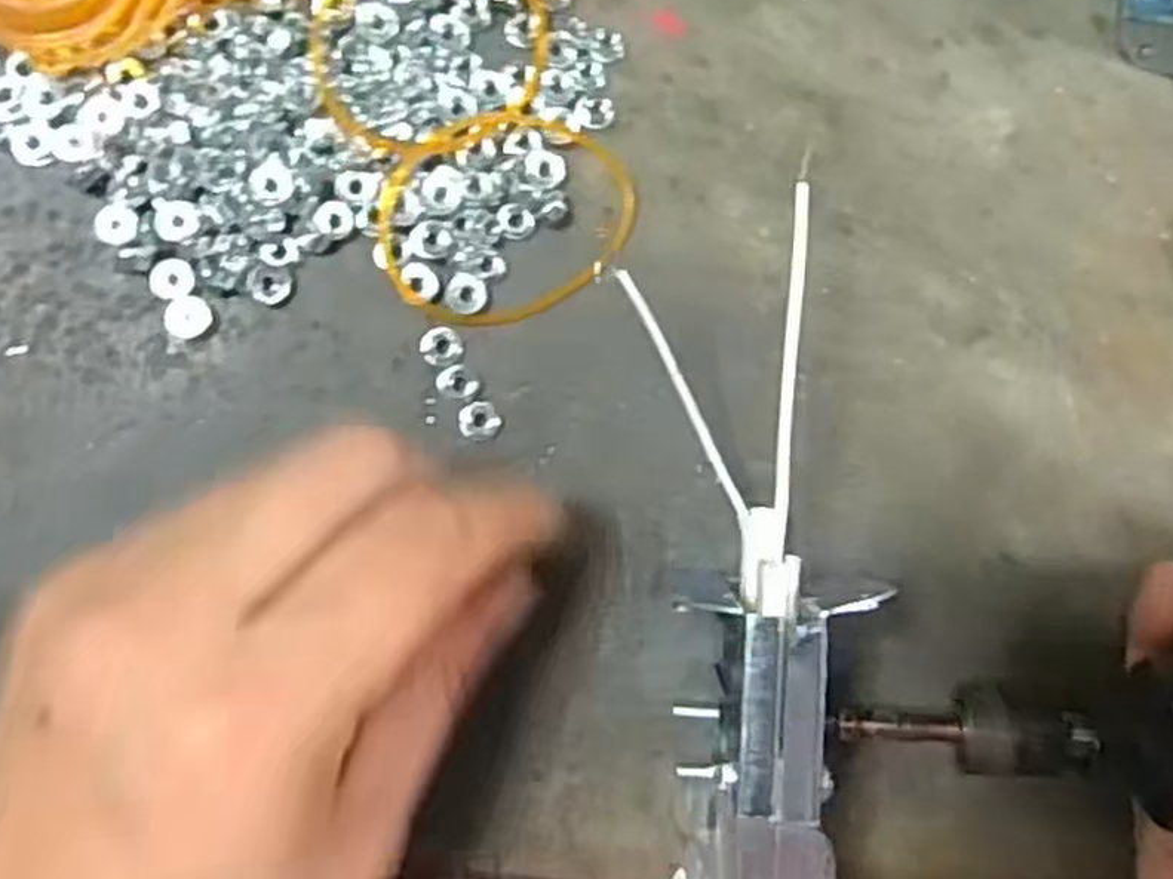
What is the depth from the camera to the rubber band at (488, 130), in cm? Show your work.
Edge pixels: (373, 221), (636, 221)
True size across the line of sight ≈ 6.1 cm
Size in pixels = 636 − 373 = 263 px
Focal length ≈ 1050 px
Distance = focal length × true size ÷ size in pixels = 1050 × 6.1 ÷ 263 = 24.4 cm
